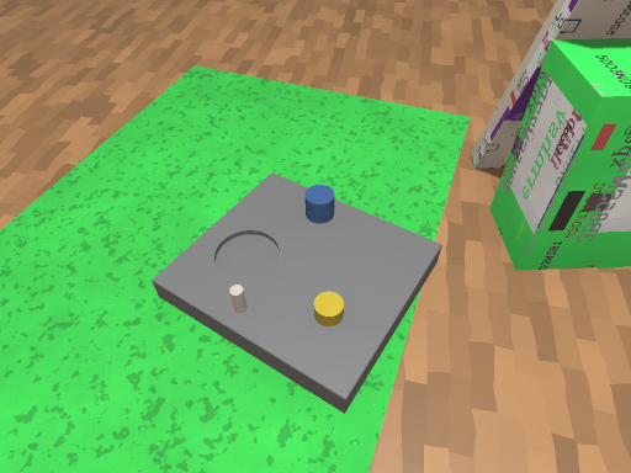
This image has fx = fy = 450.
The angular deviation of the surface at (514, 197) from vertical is 0 degrees.
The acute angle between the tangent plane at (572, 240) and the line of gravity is 0 degrees.
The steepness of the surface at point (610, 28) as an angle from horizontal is 70 degrees.
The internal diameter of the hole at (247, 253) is 4.2 cm.
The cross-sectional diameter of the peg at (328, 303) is 1.7 cm.
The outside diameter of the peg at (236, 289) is 0.8 cm.
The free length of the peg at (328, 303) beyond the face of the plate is 1.0 cm.
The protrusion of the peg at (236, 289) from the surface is 1.8 cm.
